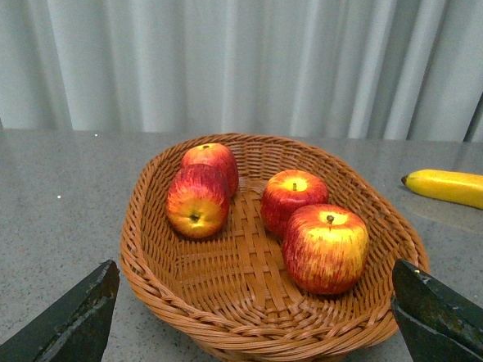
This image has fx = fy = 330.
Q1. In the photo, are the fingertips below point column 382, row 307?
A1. No.

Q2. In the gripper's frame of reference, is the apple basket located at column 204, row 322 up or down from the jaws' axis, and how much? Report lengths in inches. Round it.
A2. 3 in down.

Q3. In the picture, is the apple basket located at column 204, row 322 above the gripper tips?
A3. No.

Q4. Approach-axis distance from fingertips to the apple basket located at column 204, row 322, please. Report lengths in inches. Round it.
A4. About 2 in.

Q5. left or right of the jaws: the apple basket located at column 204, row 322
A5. Left.

